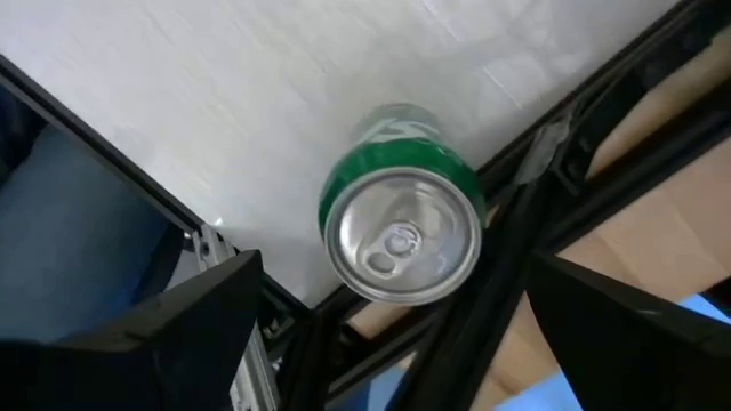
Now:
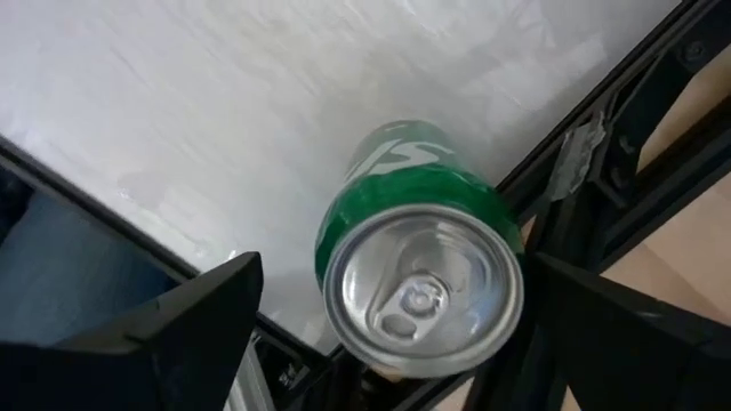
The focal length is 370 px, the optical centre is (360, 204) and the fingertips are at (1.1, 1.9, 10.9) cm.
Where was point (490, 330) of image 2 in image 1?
[452, 274]
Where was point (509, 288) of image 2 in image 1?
[470, 240]
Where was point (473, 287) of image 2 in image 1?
[442, 236]
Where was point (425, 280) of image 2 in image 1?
[405, 227]
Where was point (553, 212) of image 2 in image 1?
[517, 195]
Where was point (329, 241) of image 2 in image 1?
[335, 193]
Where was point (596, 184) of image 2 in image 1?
[556, 173]
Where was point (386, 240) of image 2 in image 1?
[376, 194]
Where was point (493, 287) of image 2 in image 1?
[458, 238]
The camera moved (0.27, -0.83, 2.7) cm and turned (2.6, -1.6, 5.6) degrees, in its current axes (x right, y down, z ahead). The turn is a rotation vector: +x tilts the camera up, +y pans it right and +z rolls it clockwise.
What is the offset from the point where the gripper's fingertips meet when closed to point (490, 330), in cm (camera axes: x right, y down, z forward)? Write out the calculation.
In image 1: (452, 274)
Lens distortion: small
Without the rotation = (452, 274) rotated by (-2.6, 1.6, -5.6) degrees = (471, 282)
Shift in y = 282 - 330 = -48 px
Pixels from centre = 282 - 204 = 78 px
Depth = (focal length * move down - pixels from centre * move ahead) / shift = (370 * (-0.83) - 78 * 2.7) / (-48) = (-307.1 - 210.6) / (-48) = -517.7 / (-48) = 10.8 cm
Right of the camera = (x - centre x) * depth / focal length = (490 - 360) * 10.8 / 370 = 3.8 cm
Down from the camera = (y - centre y) * depth / focal length = (330 - 204) * 10.8 / 370 = 3.7 cm
From the fingertips = (right, down, depth) - fingertips = (3.8, 3.7, 10.8) - (1.1, 1.9, 10.9) = (2.7, 1.8, -0.1) cm
Between the fingers? maybe
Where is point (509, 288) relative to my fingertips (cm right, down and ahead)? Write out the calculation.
In image 1: (470, 240)
Lens distortion: small
Without the rotation = (470, 240) rotated by (-2.6, 1.6, -5.6) degrees = (486, 246)
Shift in y = 246 - 288 = -42 px
Pixels from centre = 246 - 204 = 42 px
Depth = (focal length * move down - pixels from centre * move ahead) / shift = (370 * (-0.83) - 42 * 2.7) / (-42) = (-307.1 - 113.4) / (-42) = -420.5 / (-42) = 10.0 cm
Right of the camera = (x - centre x) * depth / focal length = (509 - 360) * 10.0 / 370 = 4.0 cm
Down from the camera = (y - centre y) * depth / focal length = (288 - 204) * 10.0 / 370 = 2.3 cm
From the fingertips = (right, down, depth) - fingertips = (4.0, 2.3, 10.0) - (1.1, 1.9, 10.9) = (2.9, 0.4, -0.9) cm
Between the fingers? maybe
